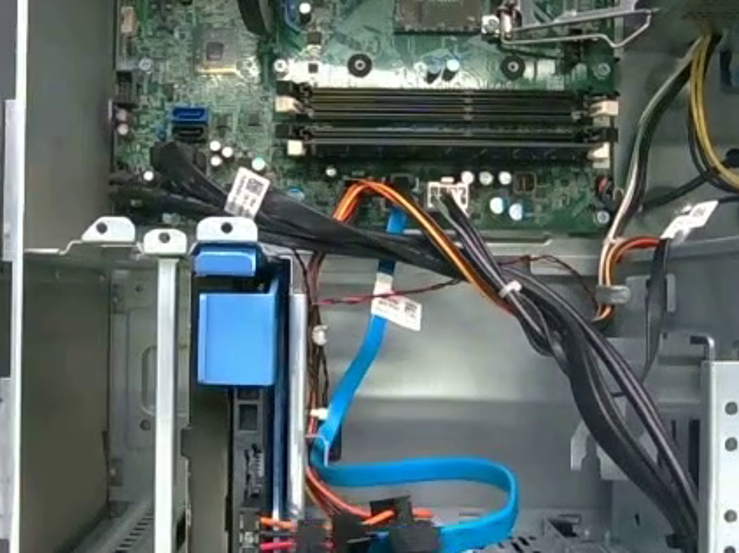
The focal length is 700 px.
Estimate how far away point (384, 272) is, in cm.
29.8
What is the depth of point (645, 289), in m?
0.30
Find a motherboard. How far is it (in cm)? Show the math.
Location: (337, 21)
Opposite edges: (117, 27), (616, 47)
Apparent size = sqrt((616 - 117)^2 + (47 - 27)^2) = 499 px
True size: about 24.4 cm
Distance = focal length * true size / apparent size = 700 * 24.4 / 499 = 34.2 cm
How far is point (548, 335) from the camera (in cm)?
27.5
